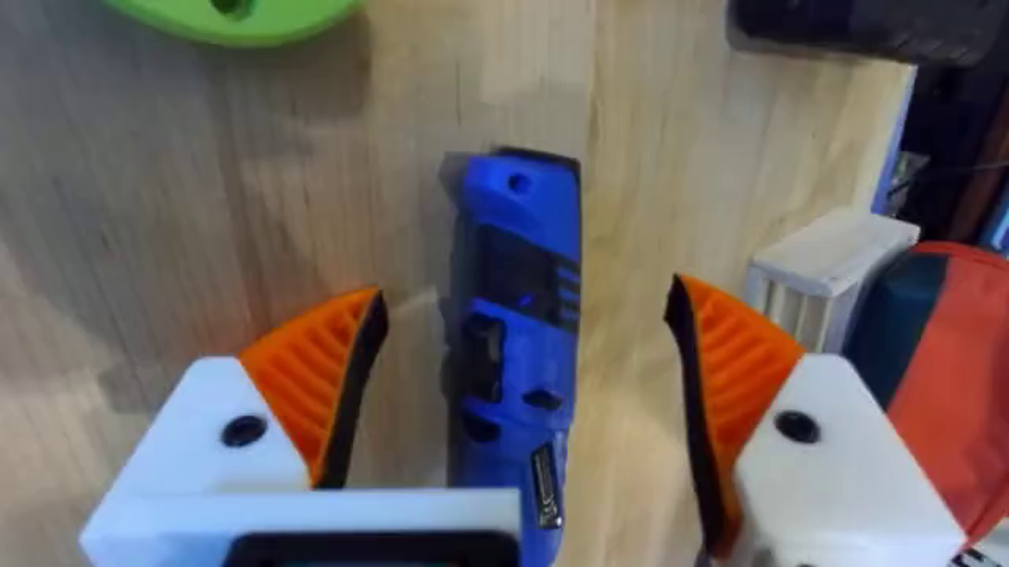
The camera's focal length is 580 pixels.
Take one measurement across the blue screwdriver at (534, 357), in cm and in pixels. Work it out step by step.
True size ~ 4.4 cm
Edge pixels: (460, 356), (576, 359)
Size in pixels = sqrt((576 - 460)**2 + (359 - 356)**2) = 116 px
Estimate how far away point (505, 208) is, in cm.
18.1
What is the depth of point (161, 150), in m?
0.145
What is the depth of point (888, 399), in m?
0.346
